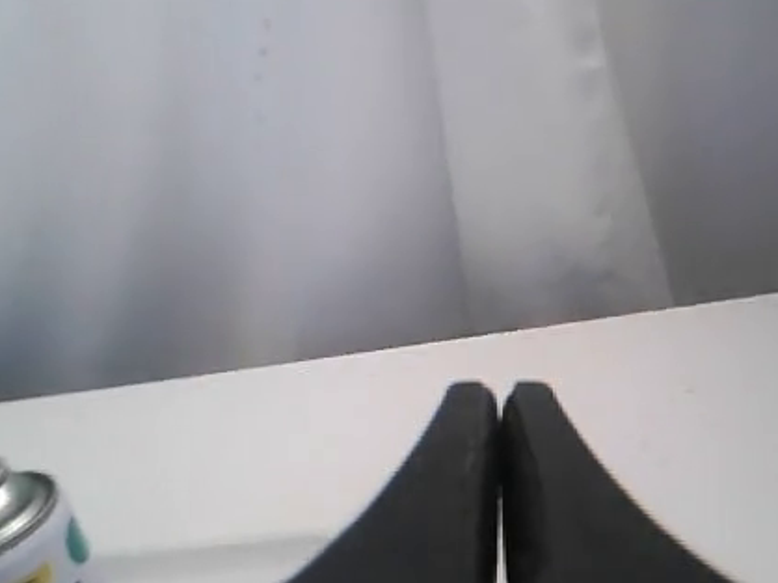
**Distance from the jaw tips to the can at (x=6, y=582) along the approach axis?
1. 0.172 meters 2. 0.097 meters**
1.

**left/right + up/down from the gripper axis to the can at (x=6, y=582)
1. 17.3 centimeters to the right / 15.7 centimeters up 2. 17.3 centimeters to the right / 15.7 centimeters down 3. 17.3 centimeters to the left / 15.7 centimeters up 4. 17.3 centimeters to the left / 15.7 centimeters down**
4.

